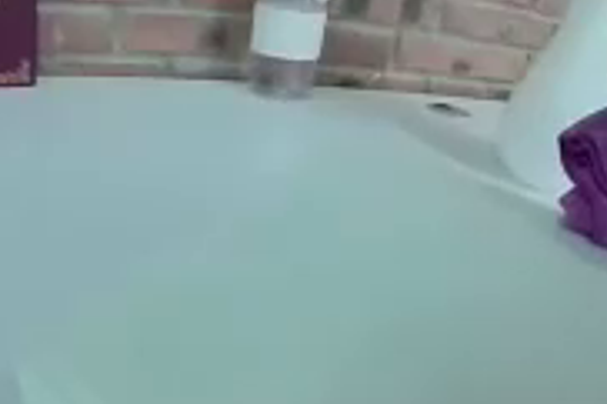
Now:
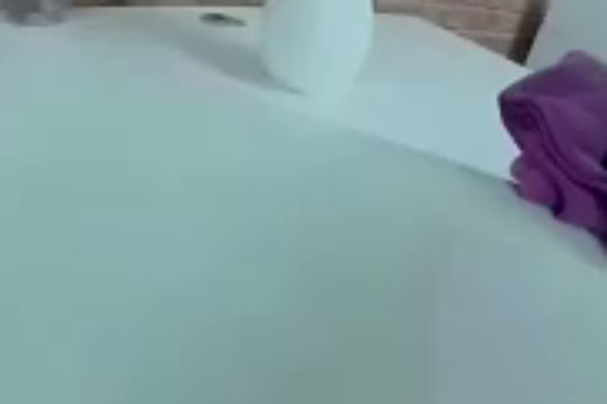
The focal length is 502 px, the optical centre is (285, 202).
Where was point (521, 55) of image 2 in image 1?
out of view
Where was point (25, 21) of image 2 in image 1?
[270, 94]
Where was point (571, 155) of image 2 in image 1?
moved
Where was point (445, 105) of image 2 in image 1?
out of view
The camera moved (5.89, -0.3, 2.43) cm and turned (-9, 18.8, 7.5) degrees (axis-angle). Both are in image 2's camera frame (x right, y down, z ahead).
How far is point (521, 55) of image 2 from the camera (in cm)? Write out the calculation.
Match in image 1: out of view, so can't triangulate
Depth by eye: about 139.5 cm
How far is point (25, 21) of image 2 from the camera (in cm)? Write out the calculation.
Match in image 1: (270, 94)
Lens distortion: too large to triangulate
Depth by eye: about 48.0 cm
